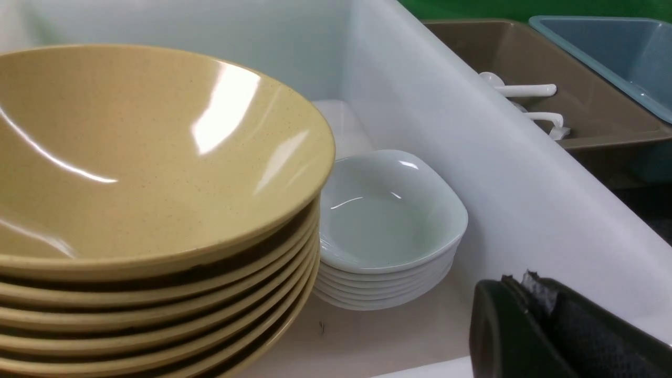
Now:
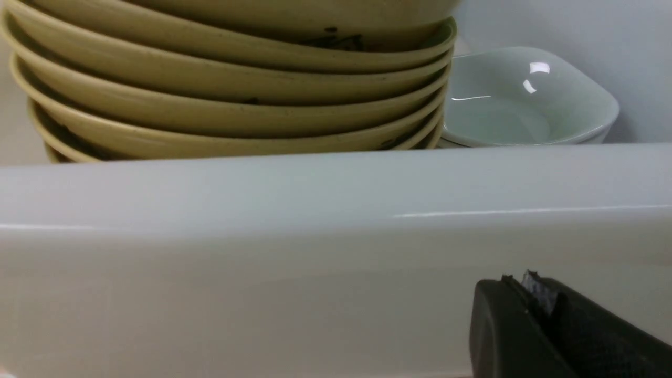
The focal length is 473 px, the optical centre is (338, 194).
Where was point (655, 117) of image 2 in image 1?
[496, 221]
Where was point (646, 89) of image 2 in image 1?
[487, 196]
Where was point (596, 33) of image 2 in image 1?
[449, 137]
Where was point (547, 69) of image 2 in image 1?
[411, 171]
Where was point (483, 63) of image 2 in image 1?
[358, 166]
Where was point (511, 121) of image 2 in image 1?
[385, 220]
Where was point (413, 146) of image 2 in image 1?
[285, 308]
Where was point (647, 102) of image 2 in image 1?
[489, 207]
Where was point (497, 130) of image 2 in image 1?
[373, 233]
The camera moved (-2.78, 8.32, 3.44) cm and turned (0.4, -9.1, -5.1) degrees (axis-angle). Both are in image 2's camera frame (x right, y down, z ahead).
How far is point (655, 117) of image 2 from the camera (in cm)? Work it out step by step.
Match in image 1: (496, 221)
Lens distortion: small
With the camera's turn undone = (496, 221) rotated by (-0.4, 9.1, 5.1) degrees = (581, 245)
Parallax in y = 245 - 117 = 128 px
Pixels from centre = 245 - 194 = 51 px
Depth = (focal length × move down - pixels from centre × move ahead) / parallax = (473 × 8.32 - 51 × 3.44) / 128 = (3935.36 - 175.44) / 128 = 3759.92 / 128 = 29.4 cm
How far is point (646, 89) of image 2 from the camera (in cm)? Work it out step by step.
Match in image 1: (487, 196)
Lens distortion: small
With the camera's turn undone = (487, 196) rotated by (-0.4, 9.1, 5.1) degrees = (574, 217)
Parallax in y = 217 - 89 = 128 px
Pixels from centre = 217 - 194 = 23 px
Depth = (focal length × move down - pixels from centre × move ahead) / parallax = (473 × 8.32 - 23 × 3.44) / 128 = (3935.36 - 79.12) / 128 = 3856.24 / 128 = 30.1 cm
